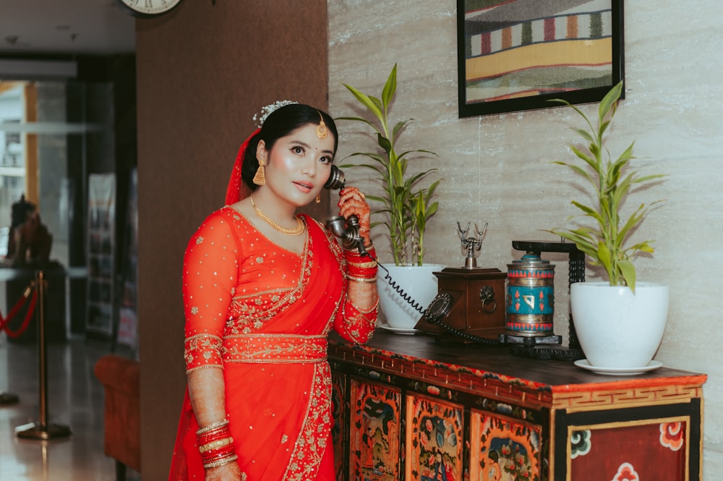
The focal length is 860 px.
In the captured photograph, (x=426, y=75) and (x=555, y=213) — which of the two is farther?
(x=426, y=75)

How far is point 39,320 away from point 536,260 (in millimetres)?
5350

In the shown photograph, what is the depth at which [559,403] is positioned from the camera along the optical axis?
1876 millimetres

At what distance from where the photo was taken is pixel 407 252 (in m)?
3.35

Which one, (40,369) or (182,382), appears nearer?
(182,382)

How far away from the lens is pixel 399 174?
3023 millimetres

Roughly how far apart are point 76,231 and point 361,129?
992 centimetres

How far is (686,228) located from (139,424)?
4.08 m

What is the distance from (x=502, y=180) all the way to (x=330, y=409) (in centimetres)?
95

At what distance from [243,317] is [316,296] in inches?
8.3

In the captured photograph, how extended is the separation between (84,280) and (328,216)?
955cm

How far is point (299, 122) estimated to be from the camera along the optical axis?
7.66ft

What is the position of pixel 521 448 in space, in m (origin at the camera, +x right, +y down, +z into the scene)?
(0.37, 0.48, 1.98)

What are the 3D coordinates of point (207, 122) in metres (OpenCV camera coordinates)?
(-0.85, -0.65, 4.71)

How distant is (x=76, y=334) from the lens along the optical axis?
12625mm

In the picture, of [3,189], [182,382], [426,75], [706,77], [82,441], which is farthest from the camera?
[3,189]

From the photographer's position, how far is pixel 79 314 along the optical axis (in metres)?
12.5

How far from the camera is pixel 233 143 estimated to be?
446cm

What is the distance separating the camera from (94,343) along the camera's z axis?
12258 millimetres

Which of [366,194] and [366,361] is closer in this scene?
[366,361]

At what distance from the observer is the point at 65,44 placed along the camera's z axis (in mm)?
11250

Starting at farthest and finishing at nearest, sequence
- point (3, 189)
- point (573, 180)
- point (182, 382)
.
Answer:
1. point (3, 189)
2. point (182, 382)
3. point (573, 180)

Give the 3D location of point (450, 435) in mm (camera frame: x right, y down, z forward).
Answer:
(232, 505, 2225)
